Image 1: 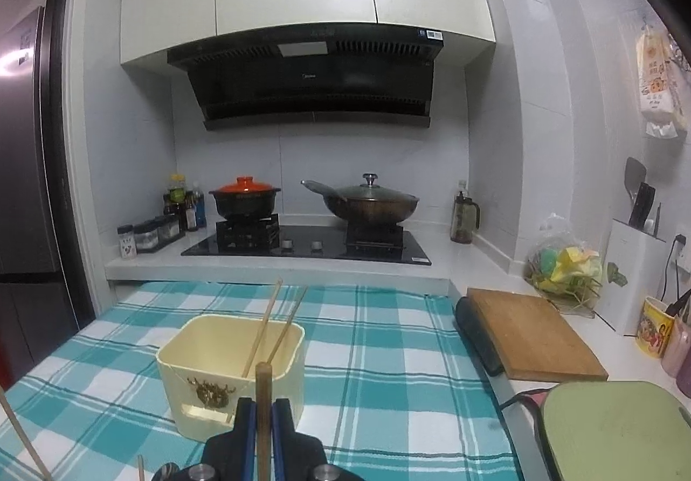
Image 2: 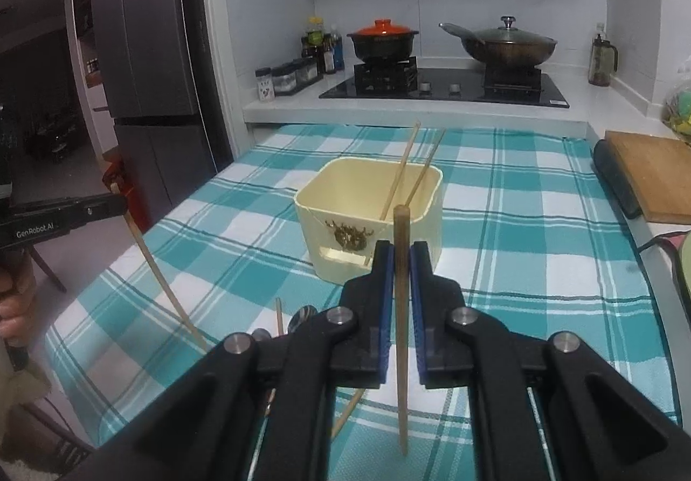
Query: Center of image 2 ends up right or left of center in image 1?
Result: Left
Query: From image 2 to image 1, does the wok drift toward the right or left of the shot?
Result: Left
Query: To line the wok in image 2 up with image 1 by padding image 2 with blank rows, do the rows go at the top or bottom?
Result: Top
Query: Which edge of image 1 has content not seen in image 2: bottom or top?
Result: Top
